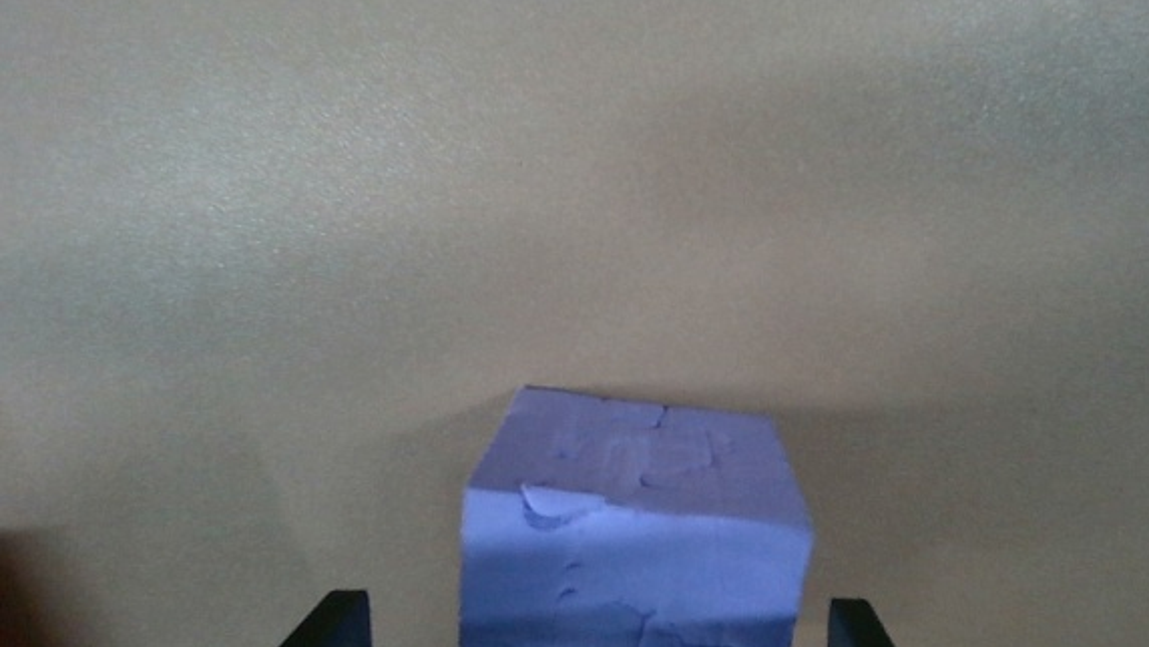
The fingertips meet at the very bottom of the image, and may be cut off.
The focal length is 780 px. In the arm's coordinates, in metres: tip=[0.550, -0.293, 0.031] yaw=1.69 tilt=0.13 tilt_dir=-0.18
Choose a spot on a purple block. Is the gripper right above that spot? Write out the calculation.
Purple block: at (625, 625)
Where the gripper would land: (600, 636)
Gap right in the image: about 0.008 m
Gap up in the image: about 0.018 m
Image right, in the arm's axes = (cos(yaw), sin(yaw)) = (cos(1.69), sin(1.69)) = (-0.119, 0.993)
Image up, in the arm's axes = (-sin(yaw), cos(yaw)) = (-0.993, -0.119)
Move = gap right * image right + gap up * image up = 0.008 * (-0.119, 0.993) + 0.018 * (-0.993, -0.119) = (-0.019, 0.006) m
New position = tip + move = (0.550, -0.293) + (-0.019, 0.006) = (0.531, -0.287) m
Length of the move = sqrt((-0.019)^2 + 0.006^2) = 0.01992 m
Lined up (within 0.02 m)? 0.01992 < 0.02, so yes
